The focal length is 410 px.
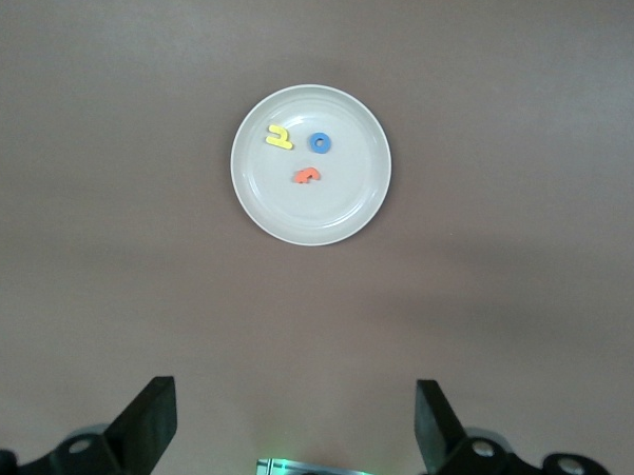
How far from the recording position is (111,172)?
1.799ft

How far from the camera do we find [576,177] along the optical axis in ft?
1.69

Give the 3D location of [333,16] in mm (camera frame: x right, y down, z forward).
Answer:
(20, -262, 481)

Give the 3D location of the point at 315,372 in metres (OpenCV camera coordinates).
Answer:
(-0.001, 0.204, 0.615)

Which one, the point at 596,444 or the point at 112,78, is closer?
the point at 112,78

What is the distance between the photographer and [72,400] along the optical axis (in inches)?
25.75

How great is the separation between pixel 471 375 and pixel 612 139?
0.37 metres

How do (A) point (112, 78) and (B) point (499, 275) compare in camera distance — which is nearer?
(A) point (112, 78)

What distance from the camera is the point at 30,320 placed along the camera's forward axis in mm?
617

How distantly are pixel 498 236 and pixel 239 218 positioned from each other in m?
0.35

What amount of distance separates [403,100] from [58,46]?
431 mm

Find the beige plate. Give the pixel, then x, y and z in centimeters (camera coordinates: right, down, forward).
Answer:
[345,206], at (3.8, -4.0, 53.9)

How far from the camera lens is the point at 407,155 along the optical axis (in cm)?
52.0

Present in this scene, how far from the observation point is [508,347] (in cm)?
58.5

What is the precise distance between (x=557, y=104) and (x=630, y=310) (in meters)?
0.31

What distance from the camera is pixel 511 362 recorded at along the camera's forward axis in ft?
1.94

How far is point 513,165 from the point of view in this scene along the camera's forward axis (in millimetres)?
516

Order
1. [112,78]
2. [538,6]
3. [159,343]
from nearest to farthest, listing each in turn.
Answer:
[538,6] < [112,78] < [159,343]
